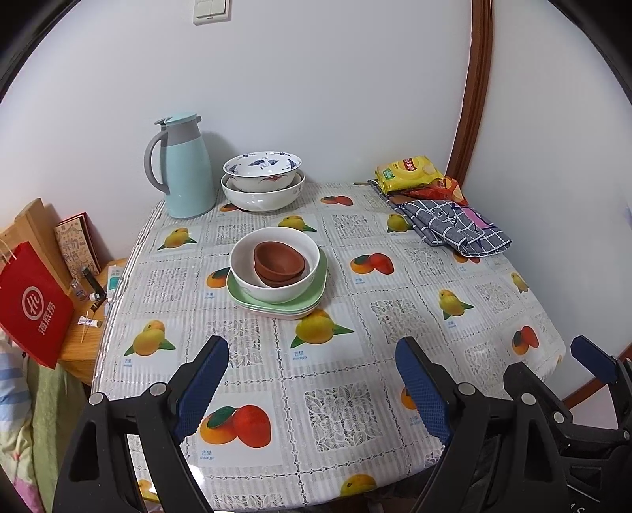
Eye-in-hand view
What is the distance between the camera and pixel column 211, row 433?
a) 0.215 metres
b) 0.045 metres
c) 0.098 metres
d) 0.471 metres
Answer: a) 0.215 metres
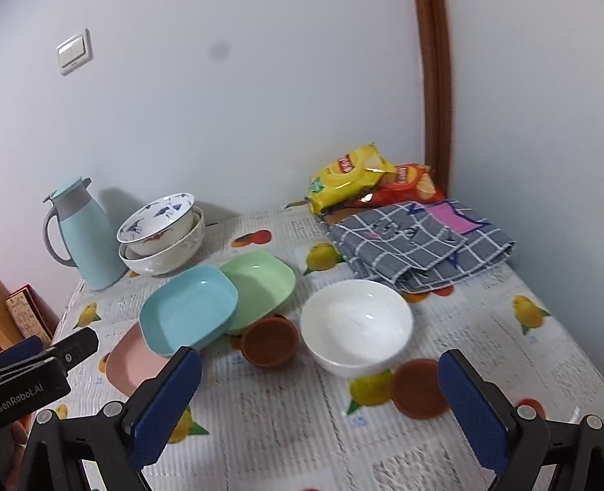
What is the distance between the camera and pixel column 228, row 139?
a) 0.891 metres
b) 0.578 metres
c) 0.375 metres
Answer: b) 0.578 metres
